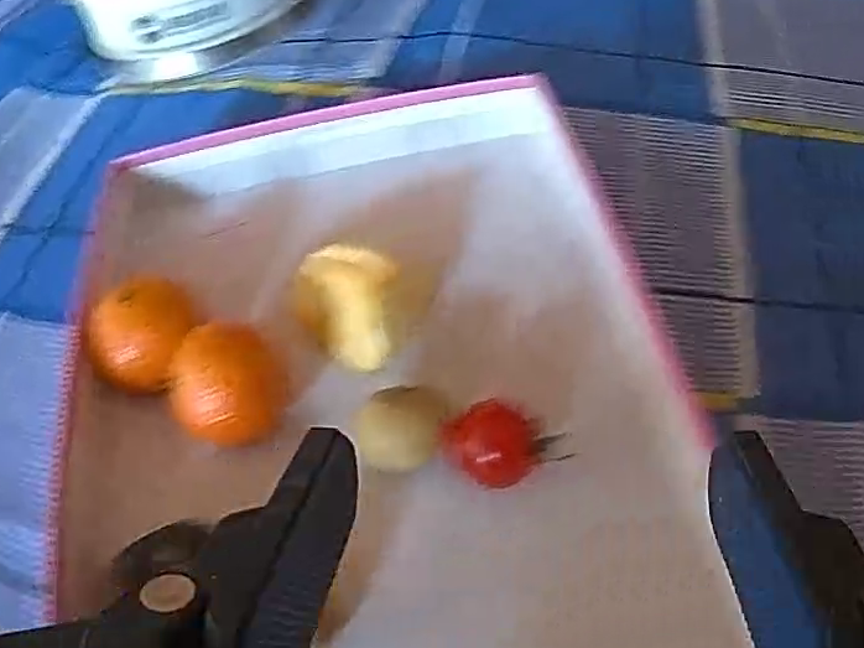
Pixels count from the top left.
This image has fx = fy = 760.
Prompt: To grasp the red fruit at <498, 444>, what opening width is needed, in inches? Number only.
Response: 1.0

